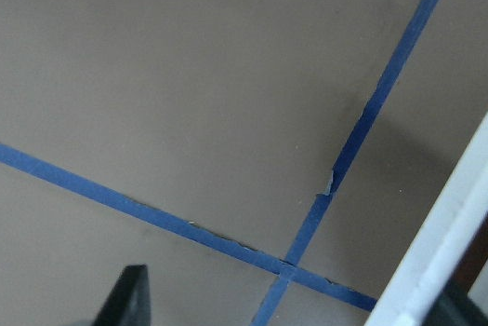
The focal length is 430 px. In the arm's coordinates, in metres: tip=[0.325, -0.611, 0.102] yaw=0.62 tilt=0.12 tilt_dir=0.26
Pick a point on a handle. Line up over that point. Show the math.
Handle: pixel (466, 208)
Spot straight below the gripper: (246, 188)
Offset right in the picture ≈ 0.045 m
Offset up in the picture ≈ 0.038 m (measured in the arm's xy plane; from this camera angle, the point appears below the landing spot)
Picture right, in the arm's axes = (cos(yaw), sin(yaw)) = (cos(0.62), sin(0.62)) = (0.814, 0.581)
Picture up, in the arm's axes = (-sin(yaw), cos(yaw)) = (-0.581, 0.814)
Move = offset right × picture right + offset up × picture up = 0.045 × (0.814, 0.581) + 0.038 × (-0.581, 0.814) = (0.015, 0.057) m
New position = tip + move = (0.325, -0.611) + (0.015, 0.057) = (0.340, -0.554) m
Distance to move = √(0.015² + 0.057²) = 0.059 m
Lined up already (within 0.02 m)? 0.059 ≥ 0.02, so no
